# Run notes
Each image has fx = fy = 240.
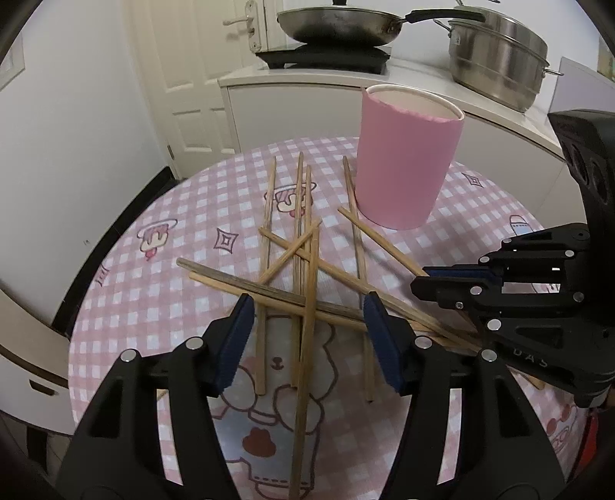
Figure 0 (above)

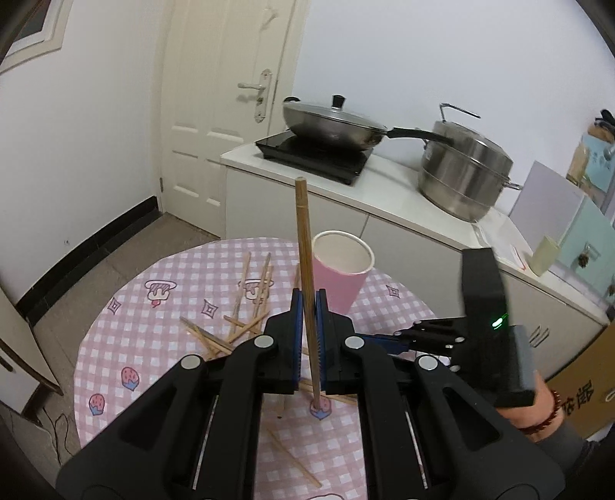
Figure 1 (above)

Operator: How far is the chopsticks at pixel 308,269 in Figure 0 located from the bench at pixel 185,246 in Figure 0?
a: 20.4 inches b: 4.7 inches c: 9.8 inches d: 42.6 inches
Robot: b
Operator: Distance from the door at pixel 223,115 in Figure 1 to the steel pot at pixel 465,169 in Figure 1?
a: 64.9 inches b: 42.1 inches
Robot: b
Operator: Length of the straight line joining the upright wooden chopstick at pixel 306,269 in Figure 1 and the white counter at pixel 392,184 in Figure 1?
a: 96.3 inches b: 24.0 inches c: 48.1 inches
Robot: b
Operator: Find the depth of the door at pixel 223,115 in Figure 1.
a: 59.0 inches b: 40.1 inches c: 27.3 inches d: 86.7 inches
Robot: b
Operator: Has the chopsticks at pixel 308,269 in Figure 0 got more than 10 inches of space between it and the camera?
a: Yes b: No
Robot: b
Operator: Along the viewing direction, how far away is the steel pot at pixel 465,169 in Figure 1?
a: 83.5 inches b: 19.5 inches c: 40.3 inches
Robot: b
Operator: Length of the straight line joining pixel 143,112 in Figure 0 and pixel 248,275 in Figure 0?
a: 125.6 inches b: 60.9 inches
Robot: b
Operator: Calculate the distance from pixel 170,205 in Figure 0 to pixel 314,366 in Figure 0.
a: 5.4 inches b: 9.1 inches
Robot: b
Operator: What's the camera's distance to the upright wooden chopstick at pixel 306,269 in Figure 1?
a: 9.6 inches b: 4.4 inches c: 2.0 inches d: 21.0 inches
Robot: b
